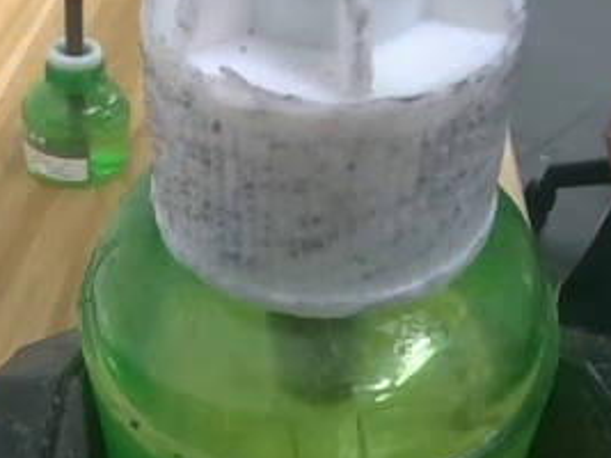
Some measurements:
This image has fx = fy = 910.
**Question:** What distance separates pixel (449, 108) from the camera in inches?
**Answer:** 2.2 inches

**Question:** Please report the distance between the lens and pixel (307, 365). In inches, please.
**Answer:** 2.6 inches

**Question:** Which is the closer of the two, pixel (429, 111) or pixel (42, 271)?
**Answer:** pixel (429, 111)

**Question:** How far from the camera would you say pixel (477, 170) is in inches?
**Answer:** 2.4 inches

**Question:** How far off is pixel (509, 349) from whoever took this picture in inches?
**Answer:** 2.8 inches

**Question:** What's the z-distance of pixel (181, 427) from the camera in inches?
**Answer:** 2.7 inches

